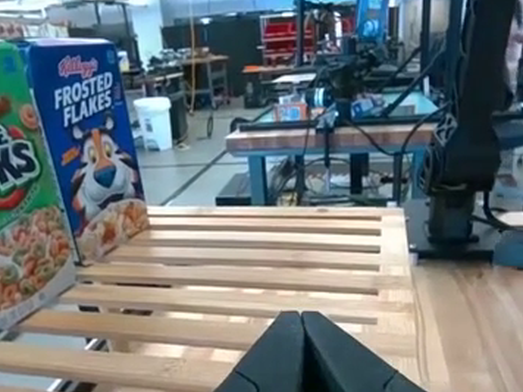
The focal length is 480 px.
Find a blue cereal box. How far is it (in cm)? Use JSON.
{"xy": [74, 72], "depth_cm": 25.4}
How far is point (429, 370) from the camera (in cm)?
43.0
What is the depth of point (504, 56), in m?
0.511
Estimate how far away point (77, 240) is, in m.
0.266
